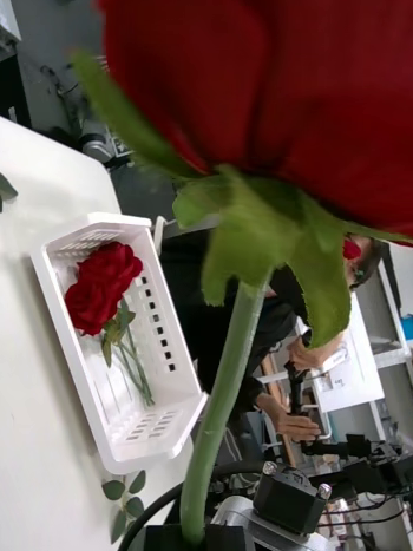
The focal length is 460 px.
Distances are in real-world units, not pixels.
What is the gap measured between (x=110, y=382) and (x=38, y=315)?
0.186m

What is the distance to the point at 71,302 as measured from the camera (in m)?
0.689

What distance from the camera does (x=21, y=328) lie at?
59.1cm

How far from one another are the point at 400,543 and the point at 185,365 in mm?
5398

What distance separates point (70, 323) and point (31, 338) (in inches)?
2.20

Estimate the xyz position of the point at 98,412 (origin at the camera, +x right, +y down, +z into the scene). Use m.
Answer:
(-0.152, 0.194, 0.638)

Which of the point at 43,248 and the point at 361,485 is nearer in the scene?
the point at 43,248

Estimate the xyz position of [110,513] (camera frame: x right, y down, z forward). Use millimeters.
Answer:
(-140, 349, 648)

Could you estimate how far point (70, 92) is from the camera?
256.3 centimetres

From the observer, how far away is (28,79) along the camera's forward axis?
2.199m

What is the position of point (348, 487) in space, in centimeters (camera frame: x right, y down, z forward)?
(29.9, 44.8, 94.5)

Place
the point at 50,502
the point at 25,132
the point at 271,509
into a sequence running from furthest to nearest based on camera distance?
the point at 25,132 > the point at 50,502 > the point at 271,509

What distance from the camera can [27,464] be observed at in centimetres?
51.8

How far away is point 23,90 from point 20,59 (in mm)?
165

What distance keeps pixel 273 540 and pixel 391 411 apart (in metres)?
5.502

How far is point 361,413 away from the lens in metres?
4.892

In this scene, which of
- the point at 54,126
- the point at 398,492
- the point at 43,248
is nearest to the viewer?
the point at 43,248

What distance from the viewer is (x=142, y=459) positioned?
2.129 ft

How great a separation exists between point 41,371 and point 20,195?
10.57 inches

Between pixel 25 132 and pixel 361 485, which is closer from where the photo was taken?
pixel 25 132

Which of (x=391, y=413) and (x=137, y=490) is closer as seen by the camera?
(x=137, y=490)

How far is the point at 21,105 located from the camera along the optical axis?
6.932ft

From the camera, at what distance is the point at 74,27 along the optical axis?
10.843 ft
